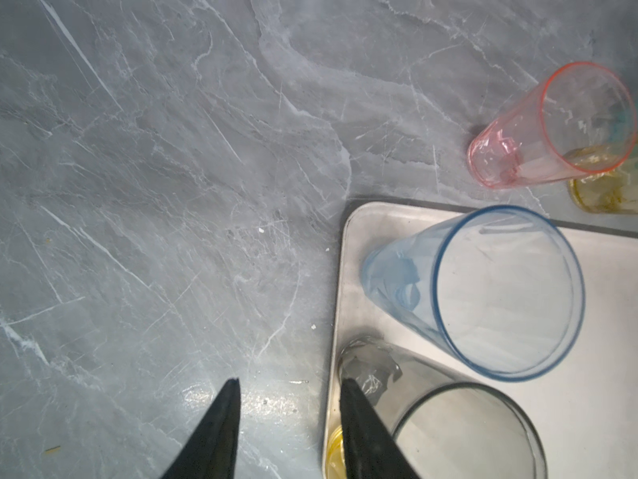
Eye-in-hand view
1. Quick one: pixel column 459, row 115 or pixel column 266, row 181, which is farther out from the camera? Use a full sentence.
Of pixel column 266, row 181 and pixel column 459, row 115, the more remote from the camera is pixel column 459, row 115.
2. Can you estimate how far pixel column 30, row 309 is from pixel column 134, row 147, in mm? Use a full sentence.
The estimated distance from pixel column 30, row 309 to pixel column 134, row 147 is 170mm.
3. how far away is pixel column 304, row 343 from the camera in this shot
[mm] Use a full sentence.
Along the camera's viewing axis, pixel column 304, row 343 is 266mm out.
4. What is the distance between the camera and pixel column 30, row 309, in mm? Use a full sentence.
The photo places pixel column 30, row 309 at a depth of 221mm.
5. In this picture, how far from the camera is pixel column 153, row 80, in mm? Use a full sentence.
The range from the camera to pixel column 153, row 80 is 258mm.
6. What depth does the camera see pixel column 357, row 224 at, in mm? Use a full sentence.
The distance between the lens and pixel column 357, row 224 is 282mm.
